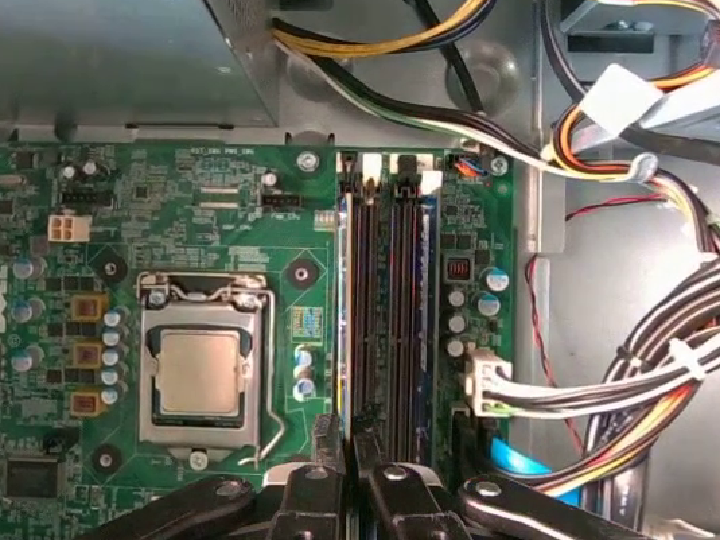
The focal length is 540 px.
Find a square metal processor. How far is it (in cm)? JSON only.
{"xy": [197, 381], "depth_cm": 20.1}
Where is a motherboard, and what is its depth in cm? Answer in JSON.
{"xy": [146, 314], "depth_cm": 20.4}
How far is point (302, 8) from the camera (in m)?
0.22
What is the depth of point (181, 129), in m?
0.21
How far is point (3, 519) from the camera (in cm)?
20.9
